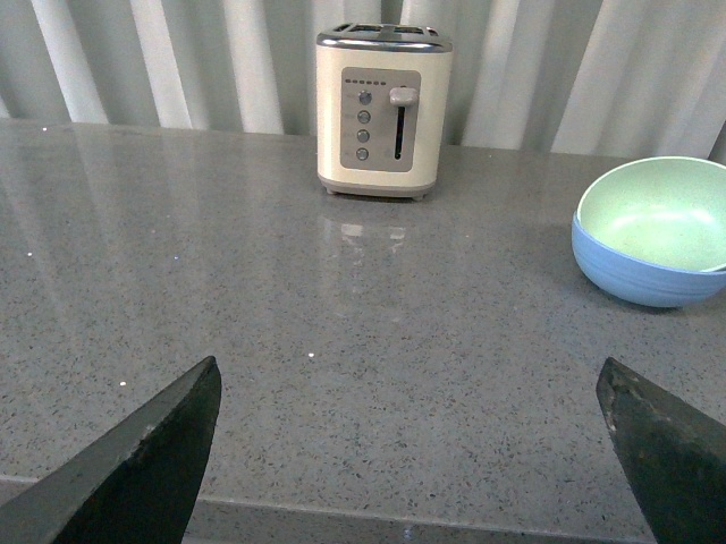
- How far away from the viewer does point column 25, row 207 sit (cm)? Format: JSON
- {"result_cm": 51.6}
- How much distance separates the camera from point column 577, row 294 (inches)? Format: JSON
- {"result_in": 15.9}
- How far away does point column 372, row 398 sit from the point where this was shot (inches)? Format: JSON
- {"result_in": 11.5}
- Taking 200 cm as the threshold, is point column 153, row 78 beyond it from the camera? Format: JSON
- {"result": false}
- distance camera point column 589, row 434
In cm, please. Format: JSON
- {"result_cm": 27.3}
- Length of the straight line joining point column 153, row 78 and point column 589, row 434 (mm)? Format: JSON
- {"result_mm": 836}
